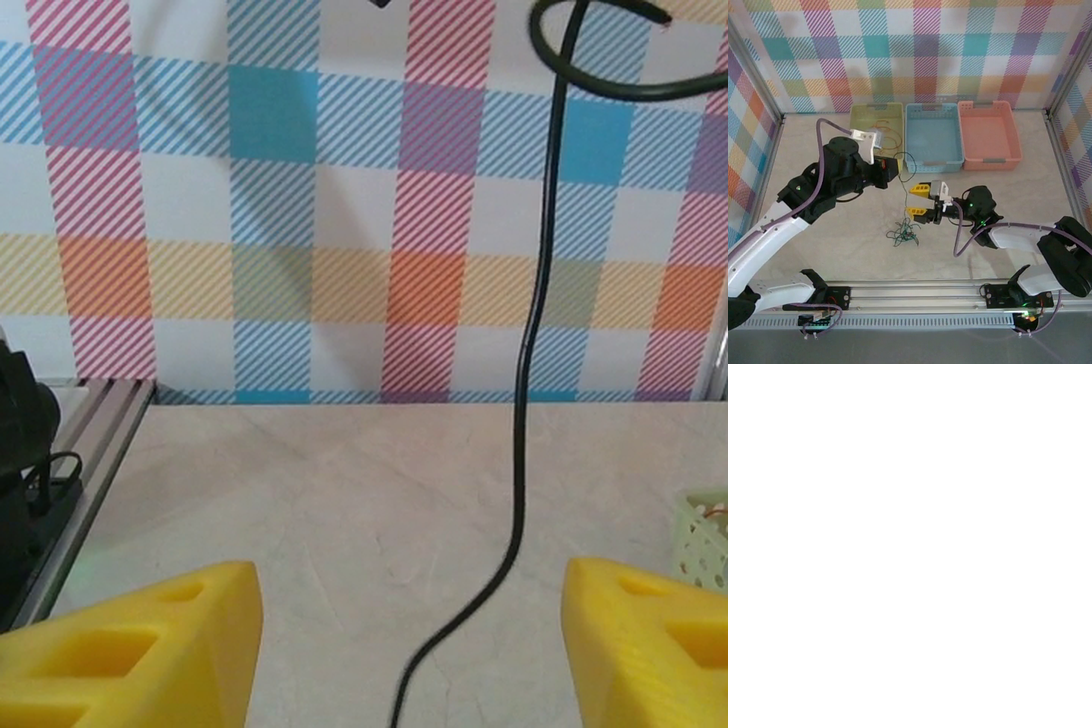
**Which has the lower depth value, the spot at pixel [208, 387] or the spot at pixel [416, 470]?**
spot at pixel [416, 470]

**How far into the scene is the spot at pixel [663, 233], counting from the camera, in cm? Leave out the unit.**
69.9

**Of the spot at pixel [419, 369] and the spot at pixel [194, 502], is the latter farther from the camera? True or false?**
false

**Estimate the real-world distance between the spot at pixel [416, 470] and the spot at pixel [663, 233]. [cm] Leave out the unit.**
43.5

